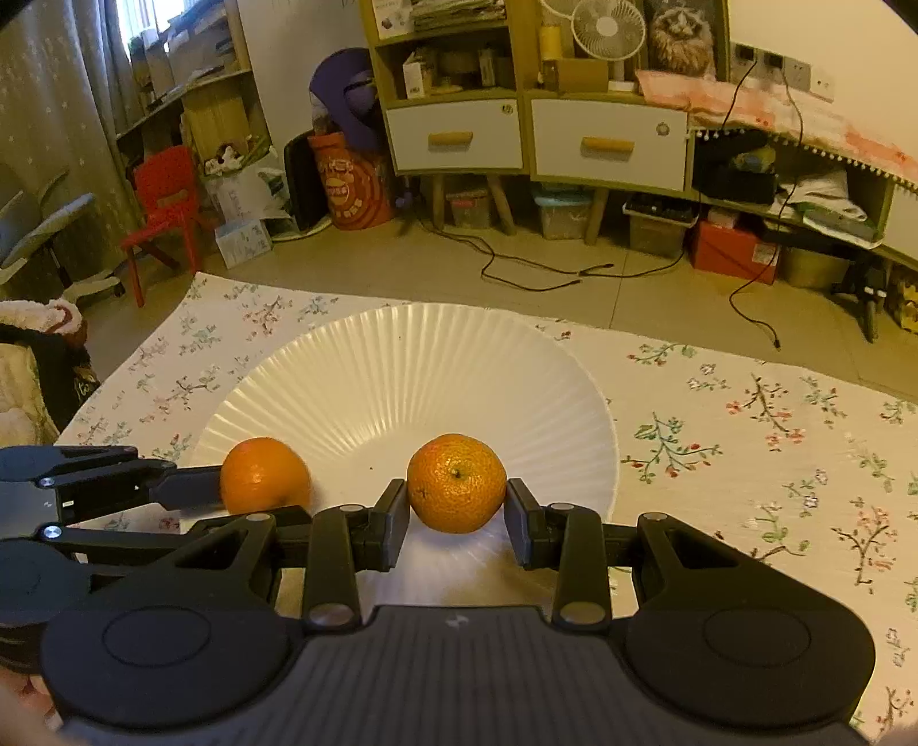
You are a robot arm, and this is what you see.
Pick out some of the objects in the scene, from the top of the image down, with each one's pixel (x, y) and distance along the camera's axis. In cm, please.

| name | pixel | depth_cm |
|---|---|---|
| cardboard box | [419, 69] | 86.3 |
| cardboard box | [564, 75] | 73.2 |
| white wooden cabinet | [481, 134] | 91.7 |
| white wooden cabinet | [638, 146] | 78.0 |
| red plastic chair | [166, 182] | 121.7 |
| orange bucket | [357, 185] | 121.5 |
| clear plastic storage box | [470, 208] | 113.4 |
| clear plastic storage box | [564, 214] | 101.9 |
| clear plastic storage box | [650, 233] | 94.4 |
| cardboard box | [238, 242] | 127.4 |
| black cable | [479, 244] | 111.3 |
| red box | [739, 253] | 82.7 |
| white plate | [356, 396] | 24.7 |

